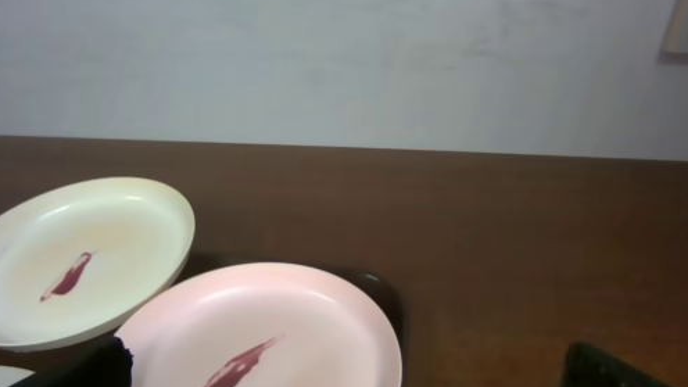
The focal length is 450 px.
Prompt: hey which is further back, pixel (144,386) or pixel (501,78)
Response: pixel (501,78)

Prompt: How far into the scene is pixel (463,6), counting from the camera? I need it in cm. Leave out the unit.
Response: 53.8

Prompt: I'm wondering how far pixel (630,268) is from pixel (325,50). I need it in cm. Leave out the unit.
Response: 41.3

